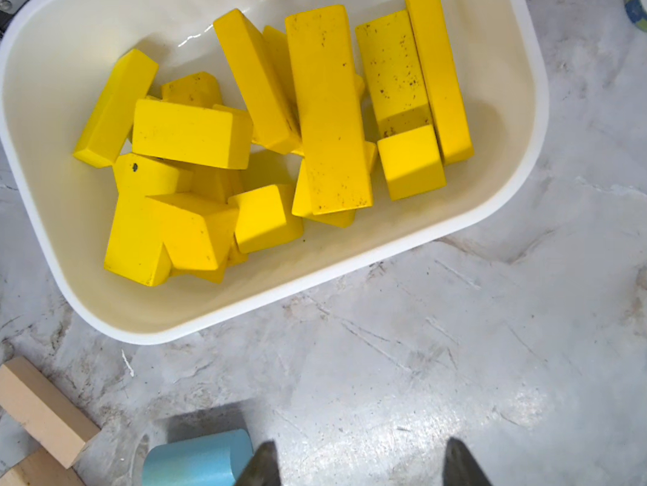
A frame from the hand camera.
With respect to the small yellow block near (134,72), the fingertips show up on the right side of the frame.
The vertical direction in the image that takes the gripper away from the small yellow block near (134,72) is down.
